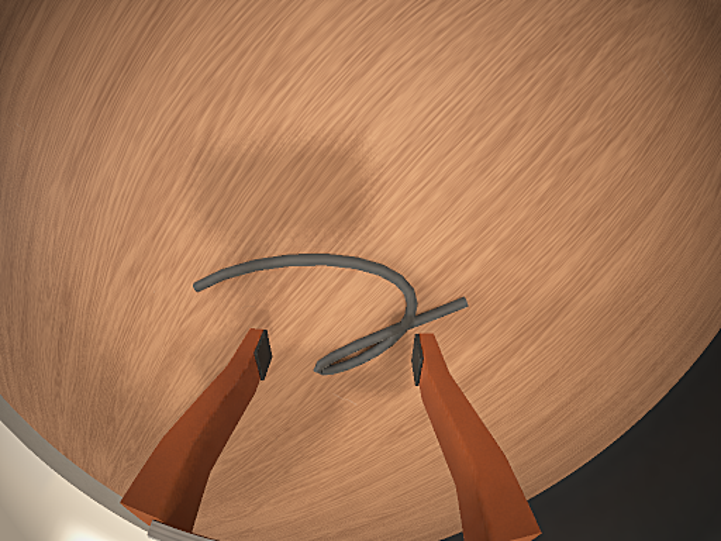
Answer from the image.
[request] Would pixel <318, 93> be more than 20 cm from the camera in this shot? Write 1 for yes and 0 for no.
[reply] 0
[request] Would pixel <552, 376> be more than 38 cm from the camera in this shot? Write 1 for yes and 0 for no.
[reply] 0
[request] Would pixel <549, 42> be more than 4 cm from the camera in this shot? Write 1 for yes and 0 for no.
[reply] 1
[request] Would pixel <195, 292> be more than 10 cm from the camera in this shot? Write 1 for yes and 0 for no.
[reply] 1
